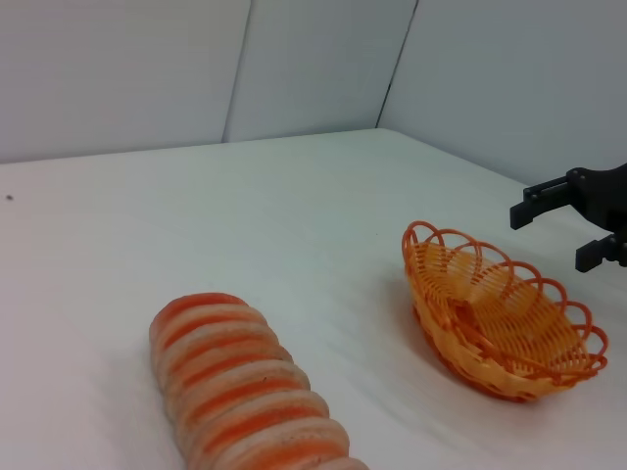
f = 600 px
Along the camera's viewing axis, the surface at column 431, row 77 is 91 cm out.
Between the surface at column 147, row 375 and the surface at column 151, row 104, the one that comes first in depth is the surface at column 147, row 375.
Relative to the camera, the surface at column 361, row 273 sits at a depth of 46 cm.
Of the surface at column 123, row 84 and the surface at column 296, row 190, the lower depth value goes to the surface at column 123, row 84.
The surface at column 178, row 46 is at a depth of 54 cm.
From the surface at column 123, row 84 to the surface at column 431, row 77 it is 54 cm.
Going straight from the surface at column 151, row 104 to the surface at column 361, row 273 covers 25 cm.
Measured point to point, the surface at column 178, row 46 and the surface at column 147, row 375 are 35 cm apart.
